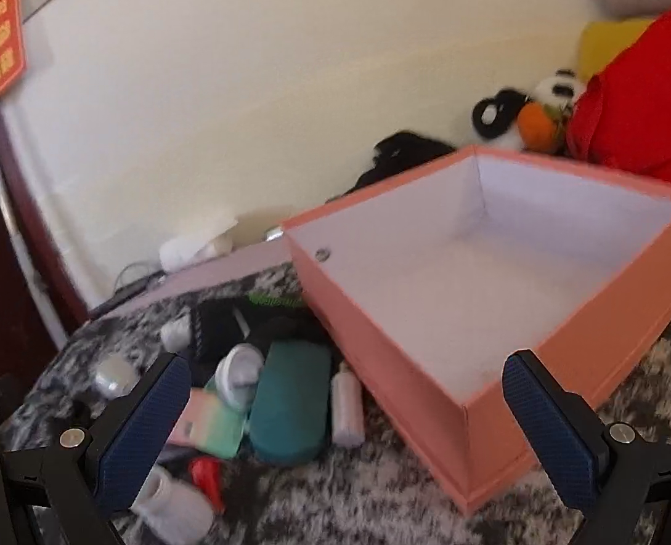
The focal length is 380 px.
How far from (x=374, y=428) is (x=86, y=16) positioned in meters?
1.029

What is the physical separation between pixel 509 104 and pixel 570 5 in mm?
379

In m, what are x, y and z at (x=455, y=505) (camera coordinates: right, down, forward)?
(0.080, 0.162, 0.216)

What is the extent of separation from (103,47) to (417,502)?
1008mm

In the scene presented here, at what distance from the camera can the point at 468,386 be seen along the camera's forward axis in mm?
306

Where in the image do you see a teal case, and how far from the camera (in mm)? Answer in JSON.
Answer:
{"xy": [288, 398], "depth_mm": 315}

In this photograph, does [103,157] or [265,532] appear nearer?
[265,532]

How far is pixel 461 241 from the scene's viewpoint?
507mm

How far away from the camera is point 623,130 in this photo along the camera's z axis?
1.291ft

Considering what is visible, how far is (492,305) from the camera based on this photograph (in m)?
0.388

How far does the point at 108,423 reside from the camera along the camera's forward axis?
0.238 ft

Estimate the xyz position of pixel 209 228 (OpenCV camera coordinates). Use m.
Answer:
(-0.280, -0.094, 0.802)

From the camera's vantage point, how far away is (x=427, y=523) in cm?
21.2

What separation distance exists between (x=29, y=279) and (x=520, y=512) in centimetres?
117.5

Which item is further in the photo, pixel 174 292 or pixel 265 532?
pixel 174 292

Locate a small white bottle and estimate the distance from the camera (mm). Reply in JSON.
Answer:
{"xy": [346, 404], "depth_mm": 307}

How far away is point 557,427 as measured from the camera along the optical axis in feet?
0.239

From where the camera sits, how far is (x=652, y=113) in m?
0.354

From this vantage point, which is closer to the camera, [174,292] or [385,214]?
[385,214]
